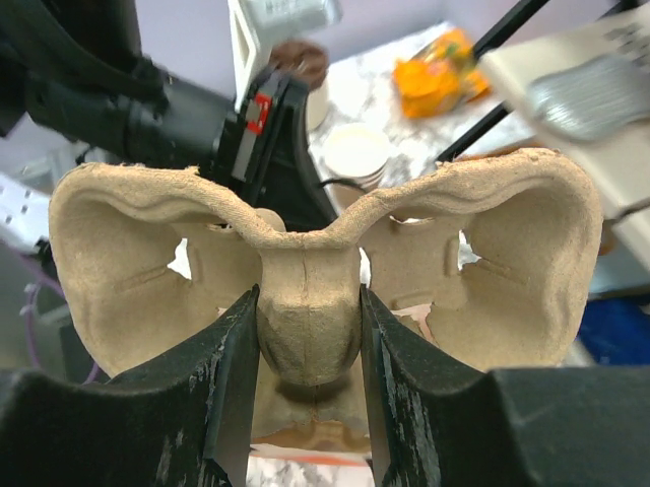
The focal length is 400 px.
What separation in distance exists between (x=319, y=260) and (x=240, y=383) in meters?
0.05

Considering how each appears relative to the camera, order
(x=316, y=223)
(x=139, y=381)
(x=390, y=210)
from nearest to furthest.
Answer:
1. (x=139, y=381)
2. (x=390, y=210)
3. (x=316, y=223)

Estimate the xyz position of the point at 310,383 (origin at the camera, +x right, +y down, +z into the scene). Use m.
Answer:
(-0.006, 0.048, 0.139)

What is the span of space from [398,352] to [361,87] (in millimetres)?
752

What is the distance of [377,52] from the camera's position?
0.81 metres

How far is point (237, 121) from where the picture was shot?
211 millimetres

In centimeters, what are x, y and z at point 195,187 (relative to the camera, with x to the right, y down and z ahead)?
(-4.1, -1.8, 12.3)

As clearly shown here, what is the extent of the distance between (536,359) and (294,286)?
0.11m

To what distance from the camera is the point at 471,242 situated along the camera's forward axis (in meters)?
0.18

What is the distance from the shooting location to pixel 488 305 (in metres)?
0.18

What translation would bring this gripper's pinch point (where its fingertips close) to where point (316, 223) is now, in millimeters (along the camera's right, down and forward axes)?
(-1, -34, 113)

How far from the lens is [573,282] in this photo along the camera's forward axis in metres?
0.15

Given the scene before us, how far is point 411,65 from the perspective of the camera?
0.71 m

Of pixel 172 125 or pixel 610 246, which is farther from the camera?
pixel 610 246

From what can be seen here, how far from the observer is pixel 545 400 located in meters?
0.03

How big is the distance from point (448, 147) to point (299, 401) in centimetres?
57.4

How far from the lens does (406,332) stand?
0.10 metres

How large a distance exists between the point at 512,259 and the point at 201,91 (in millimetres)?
183

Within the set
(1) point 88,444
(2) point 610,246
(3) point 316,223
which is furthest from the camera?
(2) point 610,246

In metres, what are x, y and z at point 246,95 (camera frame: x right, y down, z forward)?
(-0.042, -0.078, 0.207)

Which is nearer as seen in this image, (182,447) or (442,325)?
(182,447)

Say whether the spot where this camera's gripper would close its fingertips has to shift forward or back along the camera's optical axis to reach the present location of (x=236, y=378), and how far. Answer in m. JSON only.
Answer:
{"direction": "back", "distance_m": 0.054}

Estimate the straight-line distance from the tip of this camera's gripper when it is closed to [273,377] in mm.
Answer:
35

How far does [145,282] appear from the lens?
6.72 inches

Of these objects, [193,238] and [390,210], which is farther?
[193,238]

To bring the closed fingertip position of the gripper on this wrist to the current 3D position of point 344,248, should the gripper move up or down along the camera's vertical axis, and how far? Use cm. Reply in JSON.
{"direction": "up", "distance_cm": 1.9}

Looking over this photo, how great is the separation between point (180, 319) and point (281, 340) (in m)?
0.07
